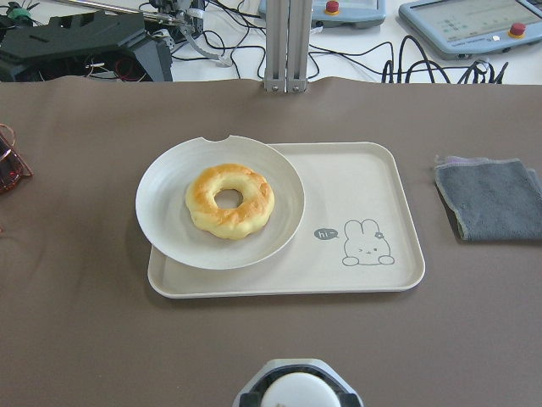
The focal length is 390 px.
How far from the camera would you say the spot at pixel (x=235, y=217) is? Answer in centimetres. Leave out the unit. 44.6
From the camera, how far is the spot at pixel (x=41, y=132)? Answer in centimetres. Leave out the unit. 57.6
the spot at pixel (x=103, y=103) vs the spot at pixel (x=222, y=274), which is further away spot at pixel (x=103, y=103)
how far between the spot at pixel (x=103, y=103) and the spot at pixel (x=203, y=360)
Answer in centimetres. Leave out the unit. 43.3
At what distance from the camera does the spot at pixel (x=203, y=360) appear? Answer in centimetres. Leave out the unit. 38.9
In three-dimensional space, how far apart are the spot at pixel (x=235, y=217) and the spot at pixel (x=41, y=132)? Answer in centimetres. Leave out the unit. 34.5
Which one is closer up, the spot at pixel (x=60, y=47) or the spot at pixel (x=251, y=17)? spot at pixel (x=60, y=47)
